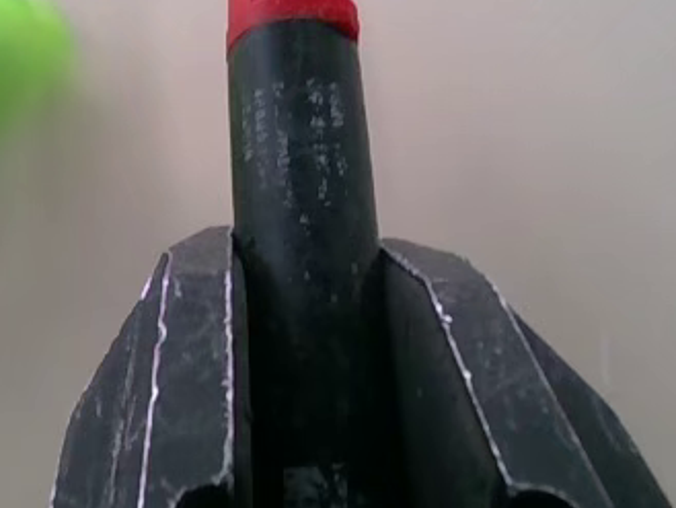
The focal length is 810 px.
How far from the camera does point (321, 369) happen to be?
0.264 ft

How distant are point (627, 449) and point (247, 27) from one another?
0.205 ft

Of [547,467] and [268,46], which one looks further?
[268,46]

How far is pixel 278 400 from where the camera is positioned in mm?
79

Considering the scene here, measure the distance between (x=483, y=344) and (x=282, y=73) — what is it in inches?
1.60

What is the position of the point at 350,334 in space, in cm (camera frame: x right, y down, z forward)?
(0.1, 0.8, 8.3)

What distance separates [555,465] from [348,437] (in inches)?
0.81

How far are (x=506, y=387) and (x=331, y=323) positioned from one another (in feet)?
0.066

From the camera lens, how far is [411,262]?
0.284 feet

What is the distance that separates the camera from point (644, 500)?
6.5 cm

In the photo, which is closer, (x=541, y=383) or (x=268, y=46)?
(x=541, y=383)

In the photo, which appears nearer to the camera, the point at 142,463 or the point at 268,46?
the point at 142,463

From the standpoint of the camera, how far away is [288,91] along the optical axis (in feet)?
0.306

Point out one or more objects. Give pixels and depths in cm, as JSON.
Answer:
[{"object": "red marker", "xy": [298, 130], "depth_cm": 9.2}]

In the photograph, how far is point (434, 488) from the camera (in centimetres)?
7.2

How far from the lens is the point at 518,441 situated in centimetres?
6.5

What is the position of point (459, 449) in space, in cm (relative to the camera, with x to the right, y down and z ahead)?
(0.9, 1.5, 6.8)

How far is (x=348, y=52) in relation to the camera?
9.8 centimetres
